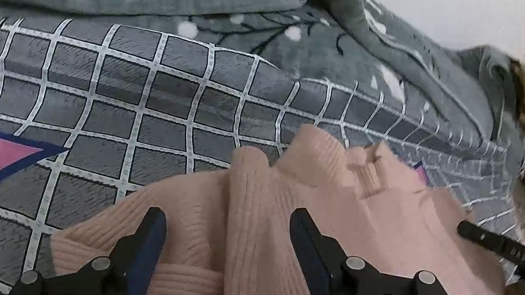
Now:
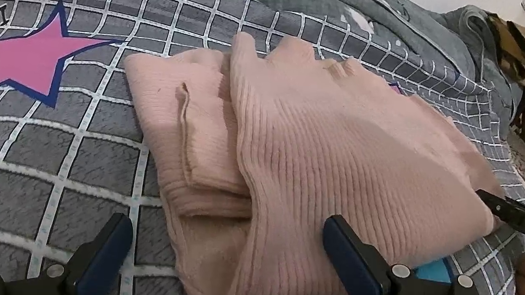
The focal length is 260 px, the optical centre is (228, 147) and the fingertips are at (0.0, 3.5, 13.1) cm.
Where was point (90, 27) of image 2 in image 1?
[24, 108]
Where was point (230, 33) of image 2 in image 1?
[226, 115]
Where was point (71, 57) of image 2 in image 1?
out of view
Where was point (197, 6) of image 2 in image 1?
[178, 75]
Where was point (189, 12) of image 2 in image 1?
[166, 84]
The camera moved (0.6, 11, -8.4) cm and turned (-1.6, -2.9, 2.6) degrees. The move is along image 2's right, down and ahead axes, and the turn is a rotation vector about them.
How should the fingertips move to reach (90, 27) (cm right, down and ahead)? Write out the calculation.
Match in image 1: (24, 108)
Lens distortion: too large to triangulate
Depth ≈ 24.2 cm
Right of the camera ≈ -15.6 cm
Down from the camera ≈ -13.6 cm
From the fingertips = (right, down, depth) - fingertips = (-15.6, -13.6, 24.2) - (0.0, 3.5, 13.1) = (-15.6, -17.1, 11.1) cm
Between the fingers? no
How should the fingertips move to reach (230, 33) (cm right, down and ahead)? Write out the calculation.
Match in image 1: (226, 115)
Lens distortion: too large to triangulate
Depth ≈ 30.9 cm
Right of the camera ≈ 0.3 cm
Down from the camera ≈ -14.4 cm
From the fingertips = (right, down, depth) - fingertips = (0.3, -14.4, 30.9) - (0.0, 3.5, 13.1) = (0.3, -17.9, 17.8) cm
Between the fingers? no
